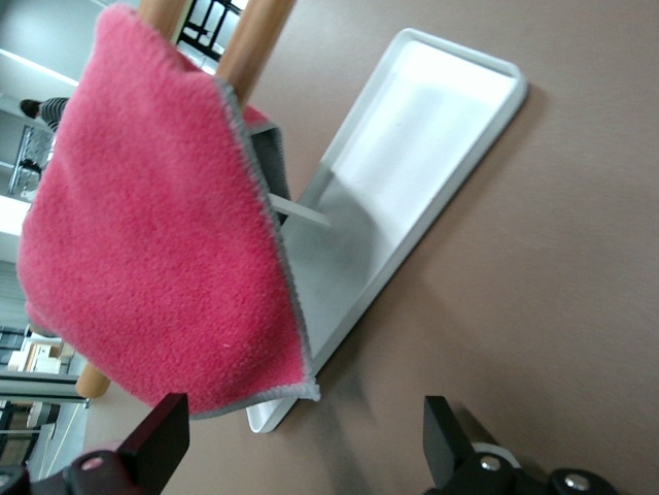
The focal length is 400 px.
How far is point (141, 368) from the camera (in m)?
0.166
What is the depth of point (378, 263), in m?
0.204
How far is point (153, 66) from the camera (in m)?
0.130
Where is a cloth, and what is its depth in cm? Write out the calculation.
Pixel: (154, 258)
Opposite edges: (93, 44), (192, 415)
Apparent size = sqrt((192 - 93)^2 + (415 - 44)^2) = 384 px
Physical size: about 15.0 cm
Depth = focal length * physical size / apparent size = 400 * 15.0 / 384 = 15.6 cm
